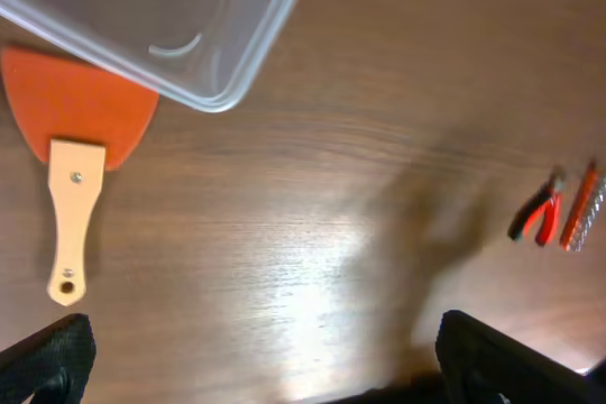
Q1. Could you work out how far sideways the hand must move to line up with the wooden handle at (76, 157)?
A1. Approximately 13.0 cm left.

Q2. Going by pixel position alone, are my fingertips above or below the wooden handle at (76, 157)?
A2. In the photo, the fingertips are below the wooden handle at (76, 157).

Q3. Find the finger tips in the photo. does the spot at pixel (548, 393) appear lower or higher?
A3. The spot at pixel (548, 393) is lower in the photo.

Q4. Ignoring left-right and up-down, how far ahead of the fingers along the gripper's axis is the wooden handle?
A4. 16.4 cm ahead.

